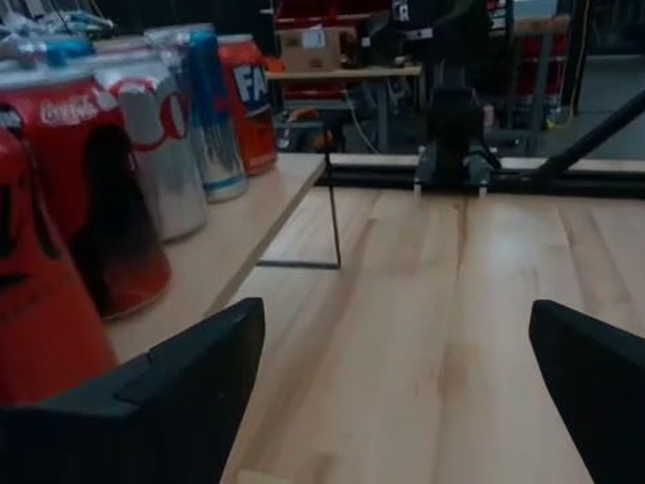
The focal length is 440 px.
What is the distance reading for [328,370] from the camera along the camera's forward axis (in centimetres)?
39.5

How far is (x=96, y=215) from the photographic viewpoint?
0.704 ft

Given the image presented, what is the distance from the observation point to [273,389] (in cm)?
38.3

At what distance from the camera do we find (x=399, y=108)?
330.2cm

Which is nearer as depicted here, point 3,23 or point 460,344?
point 460,344

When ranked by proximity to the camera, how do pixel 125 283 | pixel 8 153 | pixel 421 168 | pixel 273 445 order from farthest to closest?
pixel 421 168, pixel 273 445, pixel 125 283, pixel 8 153

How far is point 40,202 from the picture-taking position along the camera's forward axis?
0.534 feet

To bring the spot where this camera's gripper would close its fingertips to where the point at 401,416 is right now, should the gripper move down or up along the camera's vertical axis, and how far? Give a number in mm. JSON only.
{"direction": "down", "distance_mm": 118}

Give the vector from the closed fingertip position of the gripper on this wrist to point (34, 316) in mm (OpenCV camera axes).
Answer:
(-118, 6, 49)

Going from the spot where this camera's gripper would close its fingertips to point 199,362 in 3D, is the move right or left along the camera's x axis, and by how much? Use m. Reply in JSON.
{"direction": "left", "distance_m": 0.040}

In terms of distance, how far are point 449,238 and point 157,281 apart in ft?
1.40

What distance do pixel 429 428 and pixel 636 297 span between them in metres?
0.28

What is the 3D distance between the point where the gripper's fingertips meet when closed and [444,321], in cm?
34.7

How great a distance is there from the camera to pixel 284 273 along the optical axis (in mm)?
552

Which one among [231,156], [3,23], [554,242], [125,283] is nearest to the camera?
[125,283]

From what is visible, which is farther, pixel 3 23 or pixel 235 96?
pixel 3 23

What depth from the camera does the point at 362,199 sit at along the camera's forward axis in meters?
0.73

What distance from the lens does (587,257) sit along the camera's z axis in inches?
19.85

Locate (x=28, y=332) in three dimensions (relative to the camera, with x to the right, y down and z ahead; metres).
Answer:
(-0.100, 0.031, 0.156)

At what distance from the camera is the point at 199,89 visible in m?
0.34

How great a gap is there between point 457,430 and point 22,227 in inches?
11.92

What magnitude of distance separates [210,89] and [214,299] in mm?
180

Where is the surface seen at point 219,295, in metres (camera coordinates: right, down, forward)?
(-0.059, 0.031, 0.259)

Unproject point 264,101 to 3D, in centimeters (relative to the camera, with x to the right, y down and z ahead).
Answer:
(-5.3, -13.0, 41.0)

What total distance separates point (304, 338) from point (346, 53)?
262.6 centimetres

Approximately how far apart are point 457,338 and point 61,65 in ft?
1.31

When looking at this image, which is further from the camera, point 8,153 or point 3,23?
point 3,23
